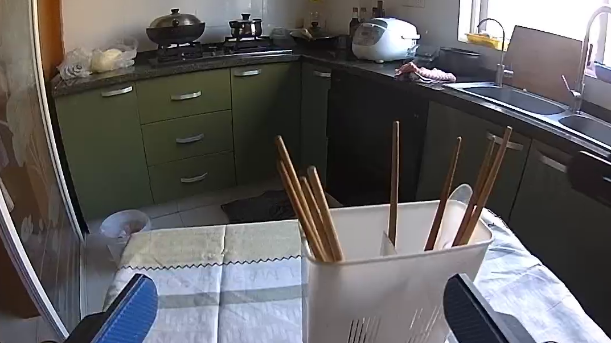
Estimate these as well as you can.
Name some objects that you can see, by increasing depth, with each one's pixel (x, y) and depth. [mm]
- metal sink: [531, 103], 1088 mm
- wooden cutting board: [538, 60], 1129 mm
- white trash bin: [117, 228], 1423 mm
- white rice cooker: [379, 40], 1483 mm
- small cooking pot: [175, 28], 1562 mm
- small cooking pot: [246, 27], 1832 mm
- black gas stove: [229, 47], 1841 mm

